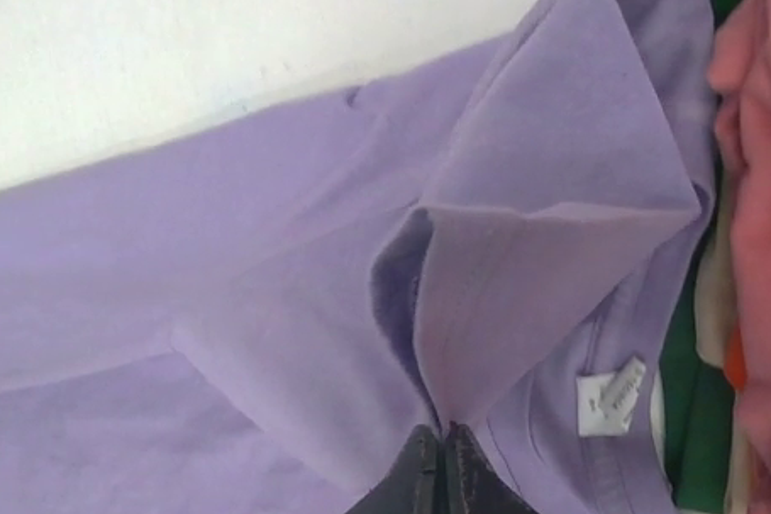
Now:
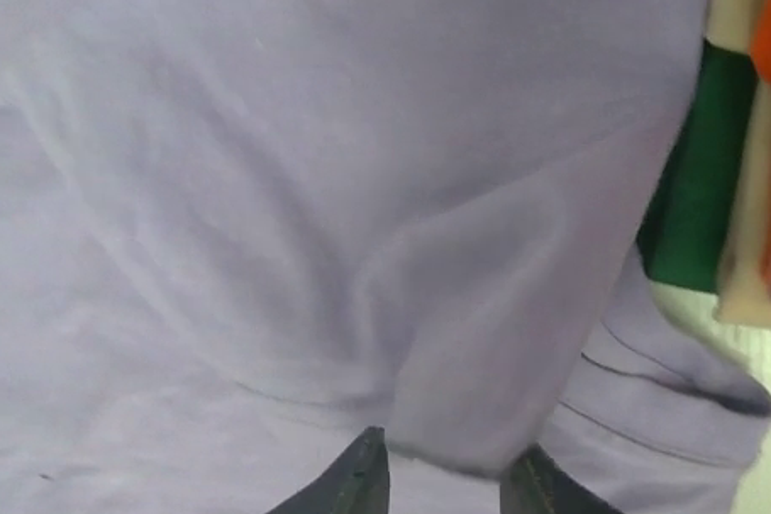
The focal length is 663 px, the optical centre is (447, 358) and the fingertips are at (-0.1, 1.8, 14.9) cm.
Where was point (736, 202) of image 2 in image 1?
[731, 462]
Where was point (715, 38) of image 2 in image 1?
[703, 356]
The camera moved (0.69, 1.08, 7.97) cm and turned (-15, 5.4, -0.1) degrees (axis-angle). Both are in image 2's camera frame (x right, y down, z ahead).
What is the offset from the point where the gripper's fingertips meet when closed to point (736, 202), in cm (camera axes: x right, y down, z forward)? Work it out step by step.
In image 1: (731, 462)
Lens distortion: small
Corrected for the turn = (731, 462) rotated by (15, -5.4, 0.1) degrees = (658, 287)
Parallax in y = 287 − 202 = 85 px
Pixels from centre = 287 − 358 = -71 px
Depth = (focal length × move down − pixels from centre × move ahead) ÷ parallax = (663 × 1.08 − (-71) × 7.97) ÷ 85 = (716.04 − (-565.87)) ÷ 85 = 1281.91 ÷ 85 = 15.1 cm
Right of the camera = (x − centre x) × depth ÷ focal length = (736 − 447) × 15.1 ÷ 663 = 6.6 cm
Down from the camera = (y − centre y) × depth ÷ focal length = (202 − 358) × 15.1 ÷ 663 = -3.6 cm
From the fingertips = (right, down, depth) − fingertips = (6.6, -3.6, 15.1) − (-0.1, 1.8, 14.9) = (6.7, -5.4, 0.2) cm
Between the fingers? no
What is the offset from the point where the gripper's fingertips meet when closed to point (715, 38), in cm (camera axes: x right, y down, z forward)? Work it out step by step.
In image 1: (703, 356)
Lens distortion: small
Corrected for the turn = (703, 356) rotated by (15, -5.4, 0.1) degrees = (641, 181)
Parallax in y = 181 − 38 = 143 px
Pixels from centre = 181 − 358 = -177 px
Depth = (focal length × move down − pixels from centre × move ahead) ÷ parallax = (663 × 1.08 − (-177) × 7.97) ÷ 143 = (716.04 − (-1410.69)) ÷ 143 = 2126.73 ÷ 143 = 14.9 cm
Right of the camera = (x − centre x) × depth ÷ focal length = (715 − 447) × 14.9 ÷ 663 = 6.0 cm
Down from the camera = (y − centre y) × depth ÷ focal length = (38 − 358) × 14.9 ÷ 663 = -7.2 cm
From the fingertips = (right, down, depth) − fingertips = (6.0, -7.2, 14.9) − (-0.1, 1.8, 14.9) = (6.1, -9.0, 0.0) cm
Between the fingers? no
